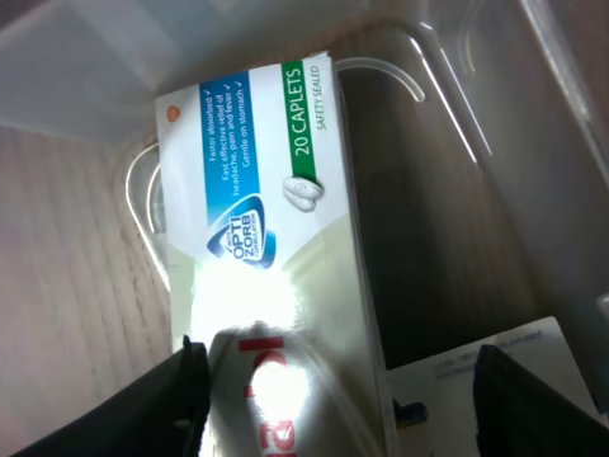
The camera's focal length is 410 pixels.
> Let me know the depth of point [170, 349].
~152mm
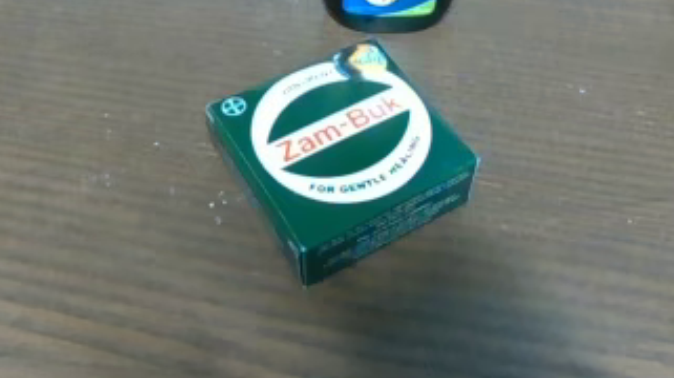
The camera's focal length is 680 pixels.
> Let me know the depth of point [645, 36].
~274mm
